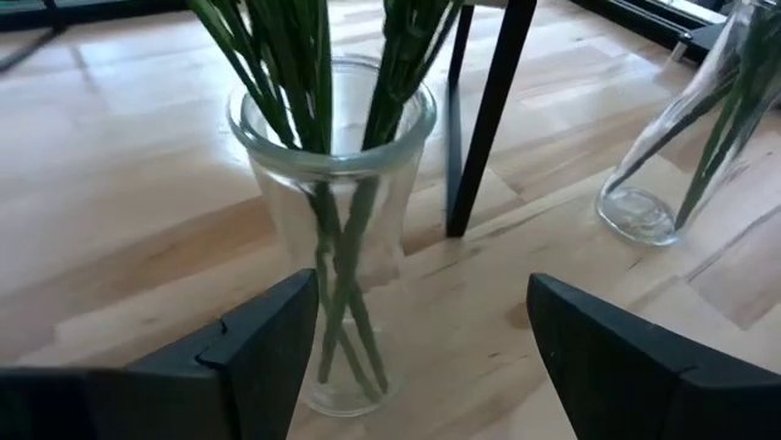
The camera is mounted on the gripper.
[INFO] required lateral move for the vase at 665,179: Right.
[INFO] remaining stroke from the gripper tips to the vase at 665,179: 15.4 cm.
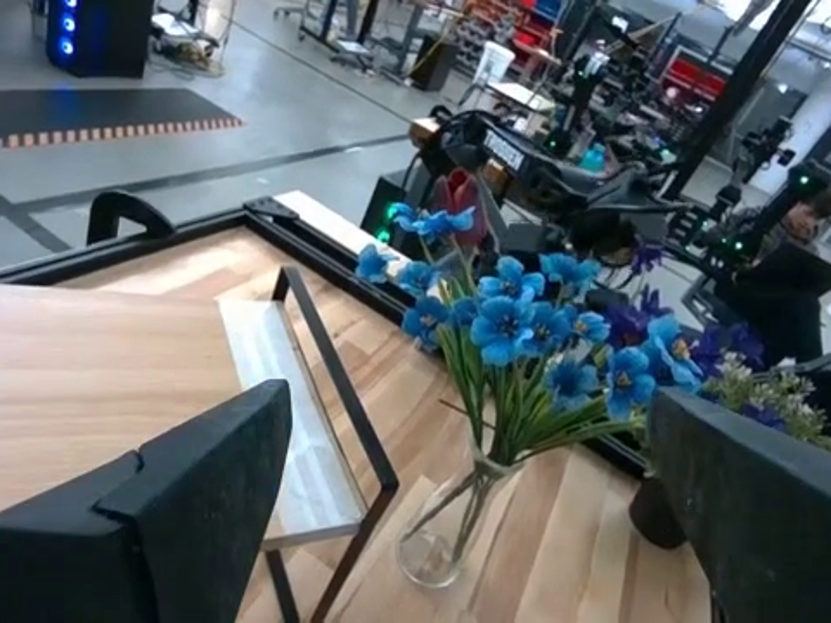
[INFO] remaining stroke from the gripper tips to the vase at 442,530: 31.5 cm.
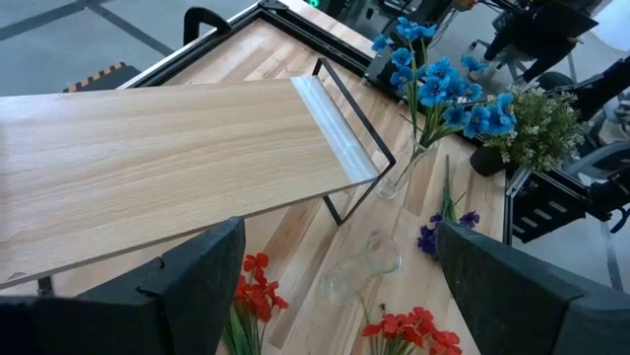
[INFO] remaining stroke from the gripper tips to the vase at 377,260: 22.6 cm.
